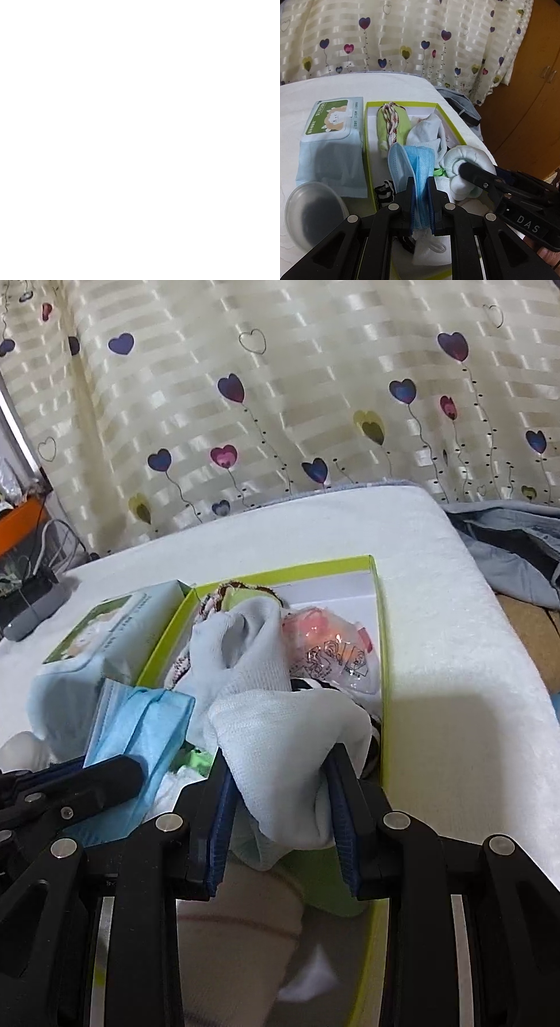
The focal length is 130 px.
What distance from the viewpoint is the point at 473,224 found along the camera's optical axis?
0.204 feet

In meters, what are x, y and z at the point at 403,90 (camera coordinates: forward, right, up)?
(0.358, -0.047, 0.141)

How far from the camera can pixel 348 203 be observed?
0.13m

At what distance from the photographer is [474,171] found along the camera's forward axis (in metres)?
0.13

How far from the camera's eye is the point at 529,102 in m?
0.59

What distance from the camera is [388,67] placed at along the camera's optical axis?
0.55 metres

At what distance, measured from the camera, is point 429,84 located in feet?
1.44

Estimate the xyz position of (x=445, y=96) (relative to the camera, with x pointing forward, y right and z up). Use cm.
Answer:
(63.9, 13.1, 22.0)

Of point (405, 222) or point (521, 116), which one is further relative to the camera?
point (521, 116)

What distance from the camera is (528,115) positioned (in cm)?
61.6

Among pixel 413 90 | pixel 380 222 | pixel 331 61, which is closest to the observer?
pixel 380 222

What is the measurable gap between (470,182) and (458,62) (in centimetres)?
75.5

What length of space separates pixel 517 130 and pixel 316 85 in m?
1.05

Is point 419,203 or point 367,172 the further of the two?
point 367,172

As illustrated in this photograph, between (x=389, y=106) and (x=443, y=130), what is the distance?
100mm

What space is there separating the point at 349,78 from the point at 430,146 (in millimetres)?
364

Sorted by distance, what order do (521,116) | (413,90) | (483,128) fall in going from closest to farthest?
1. (413,90)
2. (521,116)
3. (483,128)

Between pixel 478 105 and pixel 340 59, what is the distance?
3.233 feet

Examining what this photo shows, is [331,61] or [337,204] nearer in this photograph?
[337,204]

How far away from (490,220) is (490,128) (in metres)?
1.00

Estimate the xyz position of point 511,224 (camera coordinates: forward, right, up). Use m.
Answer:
(0.059, 0.062, -0.055)

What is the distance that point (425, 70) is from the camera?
0.65m

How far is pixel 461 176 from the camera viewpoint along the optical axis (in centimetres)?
14.2
